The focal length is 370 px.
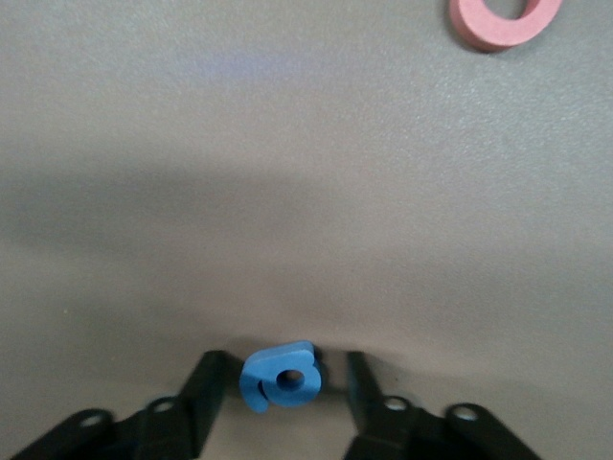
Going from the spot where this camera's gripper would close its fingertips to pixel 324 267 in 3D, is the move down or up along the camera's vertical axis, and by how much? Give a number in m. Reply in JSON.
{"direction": "up", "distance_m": 0.046}

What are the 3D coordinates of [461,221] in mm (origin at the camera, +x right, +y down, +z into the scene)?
(57, -4, 137)

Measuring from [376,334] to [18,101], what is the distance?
0.527 feet

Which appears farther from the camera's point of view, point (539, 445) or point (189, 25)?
point (539, 445)

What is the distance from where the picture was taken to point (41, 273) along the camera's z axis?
14.7 centimetres

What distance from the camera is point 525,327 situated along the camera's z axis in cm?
14.5

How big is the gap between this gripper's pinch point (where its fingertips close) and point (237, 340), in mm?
28

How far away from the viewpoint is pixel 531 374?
14.9cm

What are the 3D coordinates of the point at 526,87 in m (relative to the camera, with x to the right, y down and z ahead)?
(0.075, -0.050, 0.127)

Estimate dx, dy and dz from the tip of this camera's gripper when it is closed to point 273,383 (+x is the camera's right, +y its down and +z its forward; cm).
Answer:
(-0.3, 0.0, -1.9)

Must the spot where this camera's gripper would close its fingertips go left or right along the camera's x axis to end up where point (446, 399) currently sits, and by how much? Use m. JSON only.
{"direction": "right", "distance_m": 0.068}

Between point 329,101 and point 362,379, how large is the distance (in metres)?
0.10

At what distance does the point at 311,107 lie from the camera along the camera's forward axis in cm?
13.1

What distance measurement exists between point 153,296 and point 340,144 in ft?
0.31

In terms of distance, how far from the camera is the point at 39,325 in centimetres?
15.1

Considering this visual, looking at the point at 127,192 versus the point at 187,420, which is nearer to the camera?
the point at 187,420

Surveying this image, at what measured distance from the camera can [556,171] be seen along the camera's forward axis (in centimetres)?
13.2

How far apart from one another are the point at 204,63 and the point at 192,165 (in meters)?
0.04

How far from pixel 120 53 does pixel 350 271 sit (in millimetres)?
114

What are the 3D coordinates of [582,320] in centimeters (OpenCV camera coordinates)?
(10.7, 3.5, 14.3)

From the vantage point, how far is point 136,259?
5.69 inches

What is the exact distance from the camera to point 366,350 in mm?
149

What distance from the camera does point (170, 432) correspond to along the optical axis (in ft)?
0.32
